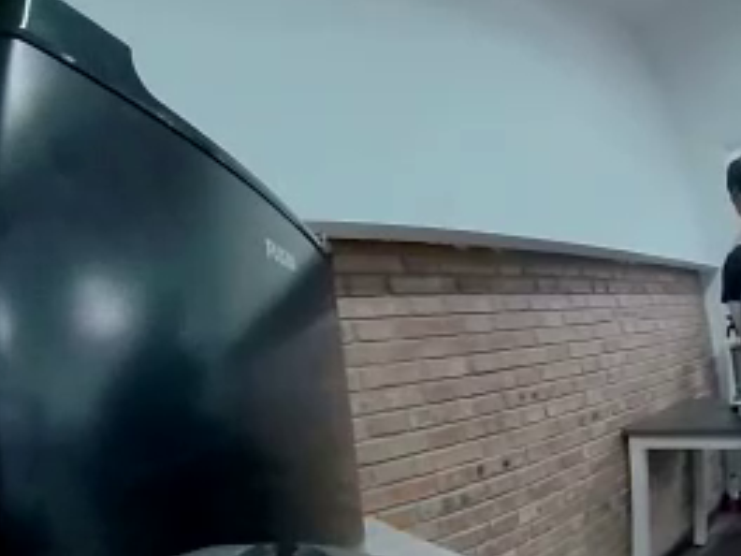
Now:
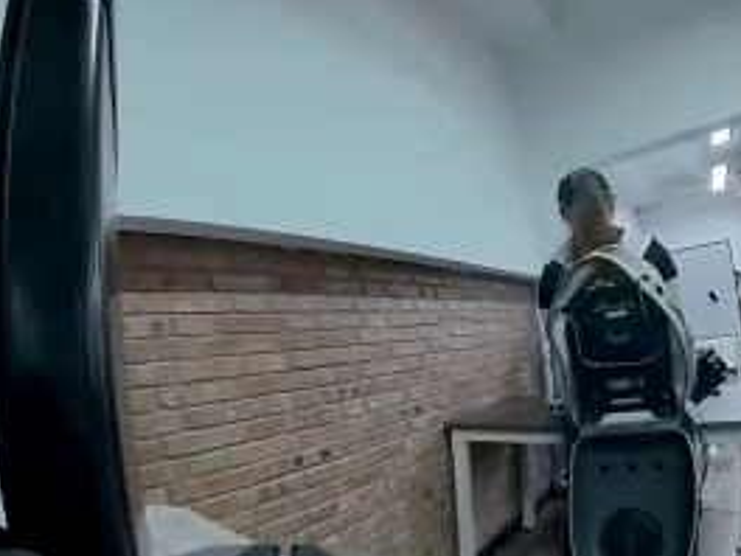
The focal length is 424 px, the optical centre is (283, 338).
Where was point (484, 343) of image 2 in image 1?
[656, 341]
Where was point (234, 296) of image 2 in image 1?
[412, 298]
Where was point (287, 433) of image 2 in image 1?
[468, 441]
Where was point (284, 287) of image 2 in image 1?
[460, 287]
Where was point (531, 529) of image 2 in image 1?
[703, 545]
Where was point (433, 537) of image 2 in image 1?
[608, 553]
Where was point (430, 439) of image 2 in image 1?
[607, 447]
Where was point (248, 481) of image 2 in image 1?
[431, 491]
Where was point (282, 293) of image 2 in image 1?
[458, 293]
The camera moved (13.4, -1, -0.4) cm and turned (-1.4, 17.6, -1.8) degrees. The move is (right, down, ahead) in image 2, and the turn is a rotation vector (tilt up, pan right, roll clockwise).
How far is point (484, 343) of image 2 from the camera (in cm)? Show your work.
Match in image 1: (656, 341)
Lens distortion: too large to triangulate
Depth by eye ≈ 200.7 cm
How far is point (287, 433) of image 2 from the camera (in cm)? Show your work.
Match in image 1: (468, 441)
Lens distortion: too large to triangulate
Depth by eye ≈ 121.4 cm
